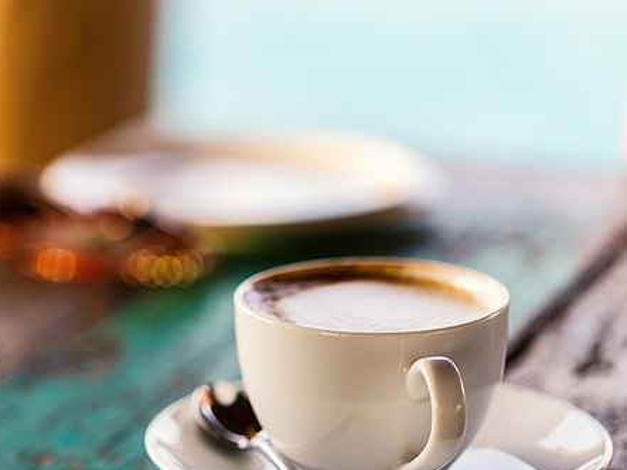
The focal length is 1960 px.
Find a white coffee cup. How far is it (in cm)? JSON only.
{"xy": [372, 382], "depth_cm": 61.6}
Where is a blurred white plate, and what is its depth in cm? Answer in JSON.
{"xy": [248, 183], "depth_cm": 112.9}
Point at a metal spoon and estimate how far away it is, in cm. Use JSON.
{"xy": [248, 436], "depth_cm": 67.4}
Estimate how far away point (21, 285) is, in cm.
94.7
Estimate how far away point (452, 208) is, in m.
1.095
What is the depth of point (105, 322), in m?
0.886
